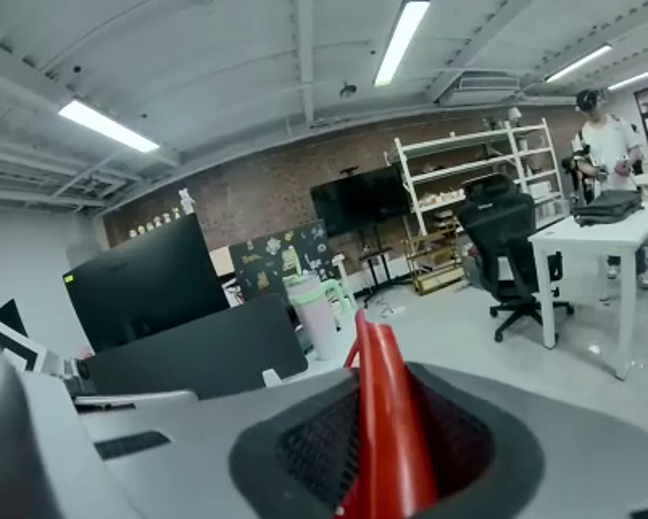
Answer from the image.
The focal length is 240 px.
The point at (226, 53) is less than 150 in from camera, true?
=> Yes
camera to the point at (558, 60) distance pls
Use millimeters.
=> Approx. 1890 mm
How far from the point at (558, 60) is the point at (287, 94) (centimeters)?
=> Approx. 413.6 cm
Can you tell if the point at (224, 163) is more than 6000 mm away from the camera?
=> No
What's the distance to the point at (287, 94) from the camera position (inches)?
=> Approx. 105.5 in
